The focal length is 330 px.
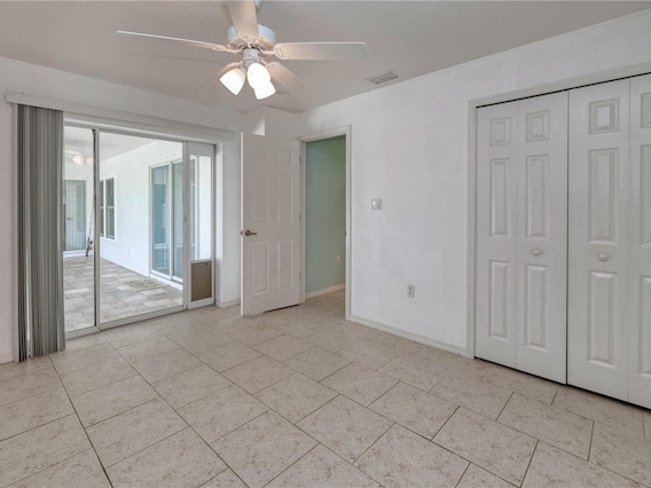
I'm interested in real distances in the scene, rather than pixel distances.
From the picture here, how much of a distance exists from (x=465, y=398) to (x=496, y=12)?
250cm

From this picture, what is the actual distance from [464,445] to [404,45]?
105 inches

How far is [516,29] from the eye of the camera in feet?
7.56

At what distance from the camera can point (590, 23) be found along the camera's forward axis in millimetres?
2231

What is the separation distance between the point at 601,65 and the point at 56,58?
410 centimetres

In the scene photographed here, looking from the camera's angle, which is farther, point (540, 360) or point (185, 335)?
point (185, 335)

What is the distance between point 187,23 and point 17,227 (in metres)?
2.18

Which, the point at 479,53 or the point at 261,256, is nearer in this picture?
the point at 479,53

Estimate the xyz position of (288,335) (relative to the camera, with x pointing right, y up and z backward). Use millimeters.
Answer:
(-384, -928, -3376)

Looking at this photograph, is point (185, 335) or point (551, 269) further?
point (185, 335)

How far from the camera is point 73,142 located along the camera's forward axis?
334 centimetres

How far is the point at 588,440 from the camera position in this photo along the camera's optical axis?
1859 millimetres

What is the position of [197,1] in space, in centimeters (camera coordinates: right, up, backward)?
(-76, 145, -197)

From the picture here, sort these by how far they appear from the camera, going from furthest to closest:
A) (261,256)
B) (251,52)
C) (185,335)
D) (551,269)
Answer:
(261,256) → (185,335) → (551,269) → (251,52)

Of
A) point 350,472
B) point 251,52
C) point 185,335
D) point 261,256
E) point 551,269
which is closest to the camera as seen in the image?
point 350,472

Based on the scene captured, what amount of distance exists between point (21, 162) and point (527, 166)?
13.3ft

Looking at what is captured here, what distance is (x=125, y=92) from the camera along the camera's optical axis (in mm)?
3325

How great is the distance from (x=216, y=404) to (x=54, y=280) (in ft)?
6.52

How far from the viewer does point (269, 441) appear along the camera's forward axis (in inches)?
71.1

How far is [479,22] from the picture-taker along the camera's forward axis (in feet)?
7.28

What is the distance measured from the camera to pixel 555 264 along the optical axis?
248 centimetres

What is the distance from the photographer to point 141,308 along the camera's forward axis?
4.05 metres

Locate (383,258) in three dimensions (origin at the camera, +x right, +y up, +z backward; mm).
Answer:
(602, -151, -3507)
